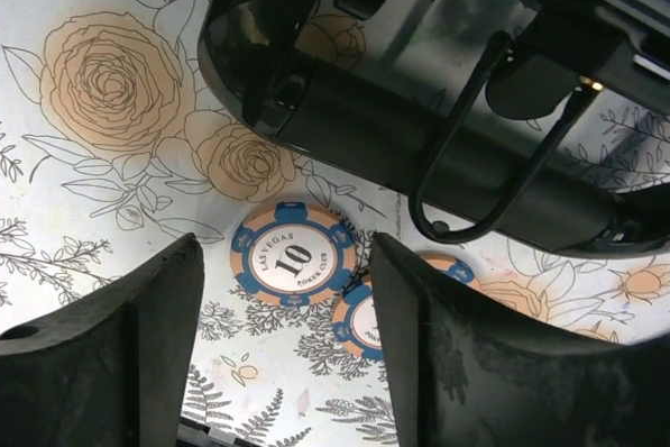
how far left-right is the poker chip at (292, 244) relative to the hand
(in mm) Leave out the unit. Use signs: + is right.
2
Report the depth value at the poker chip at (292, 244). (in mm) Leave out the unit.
154
